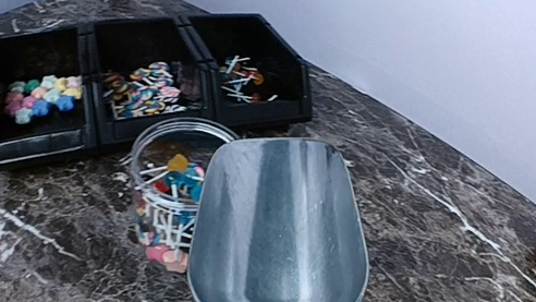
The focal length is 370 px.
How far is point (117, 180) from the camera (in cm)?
34.4
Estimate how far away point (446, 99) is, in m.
0.53
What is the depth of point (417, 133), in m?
0.53
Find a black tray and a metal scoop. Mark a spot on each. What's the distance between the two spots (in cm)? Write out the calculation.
Black tray: pixel (220, 37), depth ~ 49.6 cm
Metal scoop: pixel (278, 272), depth ~ 12.8 cm
Offset in the image plane ~ 22.9 cm
Depth offset = 49.6 - 12.8 = 36.8 cm
Total distance = sqrt(offset in the image plane**2 + depth offset**2) = sqrt(22.9**2 + 36.8**2) = 43.3 cm
